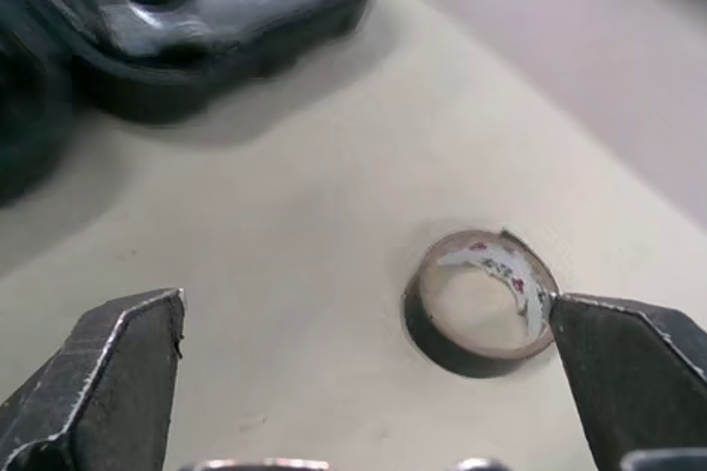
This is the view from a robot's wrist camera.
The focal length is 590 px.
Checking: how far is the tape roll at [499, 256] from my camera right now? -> about 208 millimetres
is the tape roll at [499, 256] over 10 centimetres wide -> no
